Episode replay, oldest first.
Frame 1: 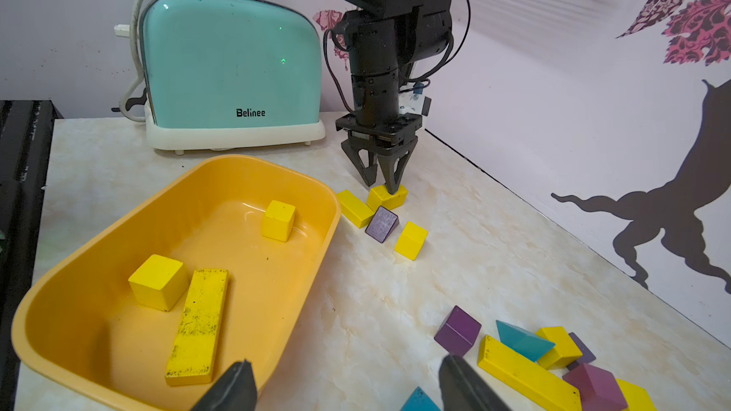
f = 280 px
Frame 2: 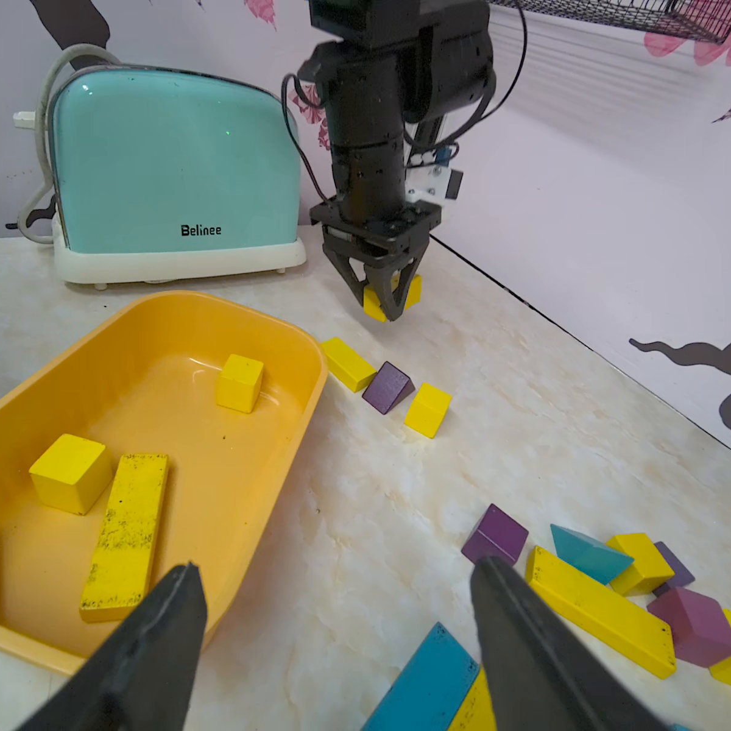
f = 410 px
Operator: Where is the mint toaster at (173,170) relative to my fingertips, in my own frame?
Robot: 0.165 m to the left, then 0.056 m up, then 0.371 m forward
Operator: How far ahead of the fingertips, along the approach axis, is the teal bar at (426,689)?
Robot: 0.057 m
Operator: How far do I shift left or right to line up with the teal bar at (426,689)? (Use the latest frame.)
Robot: 0.046 m to the right
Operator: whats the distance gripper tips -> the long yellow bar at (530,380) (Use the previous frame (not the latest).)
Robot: 0.260 m
